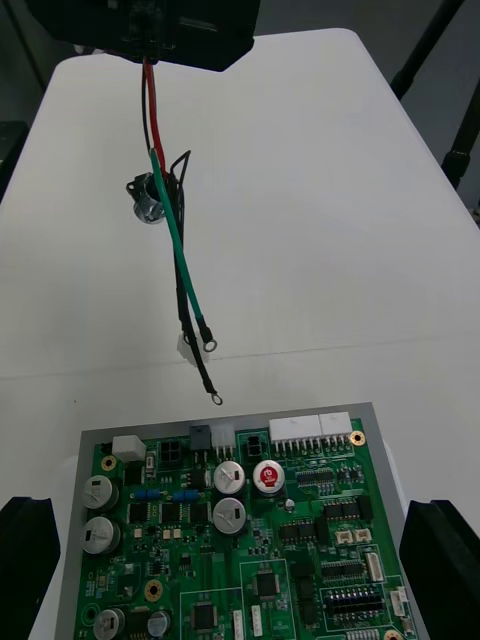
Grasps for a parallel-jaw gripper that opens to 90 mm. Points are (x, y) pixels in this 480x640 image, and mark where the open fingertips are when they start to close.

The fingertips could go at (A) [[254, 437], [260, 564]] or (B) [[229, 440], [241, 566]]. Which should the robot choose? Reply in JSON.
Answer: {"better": "B", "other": "slips"}

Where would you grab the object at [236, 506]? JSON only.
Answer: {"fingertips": [[229, 450], [234, 553]]}

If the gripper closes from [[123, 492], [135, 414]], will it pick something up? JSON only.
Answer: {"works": true}

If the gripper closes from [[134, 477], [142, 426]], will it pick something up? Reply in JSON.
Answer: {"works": true}

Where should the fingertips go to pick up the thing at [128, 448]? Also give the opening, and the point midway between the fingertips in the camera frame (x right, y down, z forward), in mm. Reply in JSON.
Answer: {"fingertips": [[100, 459], [162, 445]], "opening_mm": 40, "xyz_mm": [-65, 83, 247]}

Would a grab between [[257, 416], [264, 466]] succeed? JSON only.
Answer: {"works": false, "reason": "slips"}

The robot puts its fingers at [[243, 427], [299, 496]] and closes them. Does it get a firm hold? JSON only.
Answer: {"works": false, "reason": "slips"}

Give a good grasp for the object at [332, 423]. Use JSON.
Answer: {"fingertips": [[303, 403], [316, 461]]}

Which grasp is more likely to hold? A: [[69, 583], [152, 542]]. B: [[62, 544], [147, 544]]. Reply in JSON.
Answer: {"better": "B", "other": "slips"}

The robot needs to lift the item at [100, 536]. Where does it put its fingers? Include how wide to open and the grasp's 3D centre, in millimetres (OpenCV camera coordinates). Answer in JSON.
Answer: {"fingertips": [[70, 540], [141, 531]], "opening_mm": 41, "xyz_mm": [-74, 123, 224]}

